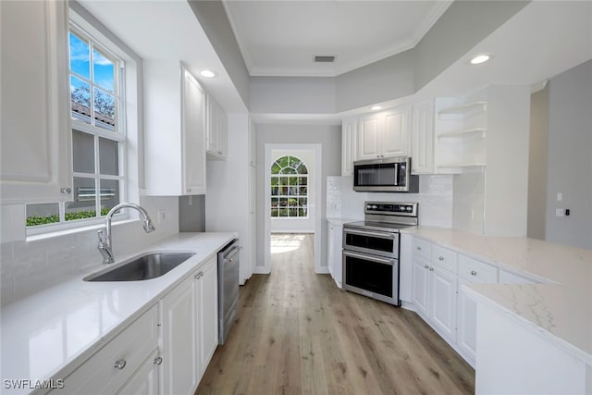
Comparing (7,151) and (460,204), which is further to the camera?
(460,204)

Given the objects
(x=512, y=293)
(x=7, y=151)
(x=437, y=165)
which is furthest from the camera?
(x=437, y=165)

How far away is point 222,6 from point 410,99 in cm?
207

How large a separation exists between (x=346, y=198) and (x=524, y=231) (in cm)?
205

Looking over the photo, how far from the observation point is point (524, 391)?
0.90 meters

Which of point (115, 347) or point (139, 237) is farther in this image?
point (139, 237)

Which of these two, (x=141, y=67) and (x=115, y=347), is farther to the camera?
(x=141, y=67)

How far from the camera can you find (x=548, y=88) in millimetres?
3527

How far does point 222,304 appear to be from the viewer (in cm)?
212

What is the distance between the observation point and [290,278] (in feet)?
12.5

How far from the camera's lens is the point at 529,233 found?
3.99m

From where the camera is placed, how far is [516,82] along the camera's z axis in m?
2.34

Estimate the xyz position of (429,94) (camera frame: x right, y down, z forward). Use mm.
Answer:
(1408, -1082, 2705)

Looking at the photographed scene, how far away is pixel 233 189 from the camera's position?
336 cm

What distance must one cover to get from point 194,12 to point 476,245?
8.46ft

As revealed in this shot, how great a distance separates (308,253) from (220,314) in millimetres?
3389

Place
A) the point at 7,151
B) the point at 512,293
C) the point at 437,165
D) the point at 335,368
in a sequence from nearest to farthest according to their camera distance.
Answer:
1. the point at 7,151
2. the point at 512,293
3. the point at 335,368
4. the point at 437,165

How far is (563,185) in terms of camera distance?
11.1ft

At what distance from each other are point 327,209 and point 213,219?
1694 millimetres

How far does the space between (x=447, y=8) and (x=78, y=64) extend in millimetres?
2673

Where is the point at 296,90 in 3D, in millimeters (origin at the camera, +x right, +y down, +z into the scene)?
(6, -1413, 3381)

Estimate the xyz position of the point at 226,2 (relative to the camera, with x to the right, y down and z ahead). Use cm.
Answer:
(-56, -157, 207)

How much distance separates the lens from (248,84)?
3.27 metres
